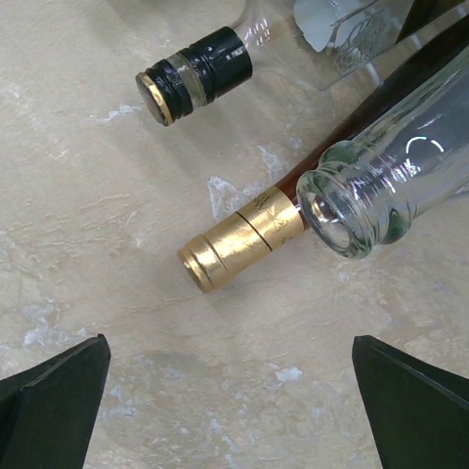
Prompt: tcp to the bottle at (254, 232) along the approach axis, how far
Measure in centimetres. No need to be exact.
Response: roughly 8cm

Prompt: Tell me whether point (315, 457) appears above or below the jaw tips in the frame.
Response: below

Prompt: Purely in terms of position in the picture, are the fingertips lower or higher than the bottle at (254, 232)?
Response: lower

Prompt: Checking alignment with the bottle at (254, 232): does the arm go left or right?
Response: right

